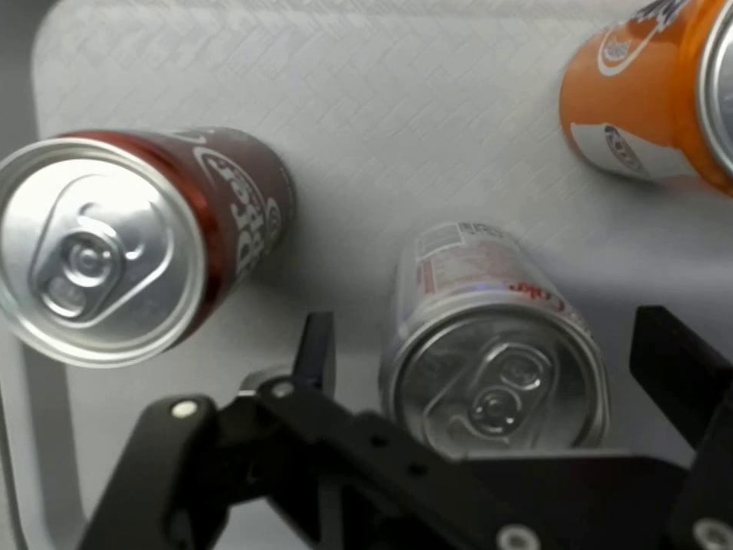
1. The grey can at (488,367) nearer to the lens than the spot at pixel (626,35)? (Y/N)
Y.
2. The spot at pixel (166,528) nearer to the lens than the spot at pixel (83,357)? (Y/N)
Y.
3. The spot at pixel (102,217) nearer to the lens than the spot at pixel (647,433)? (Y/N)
Y.
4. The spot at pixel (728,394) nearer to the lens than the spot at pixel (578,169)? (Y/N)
Y.
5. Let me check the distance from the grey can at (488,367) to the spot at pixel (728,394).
49 mm.
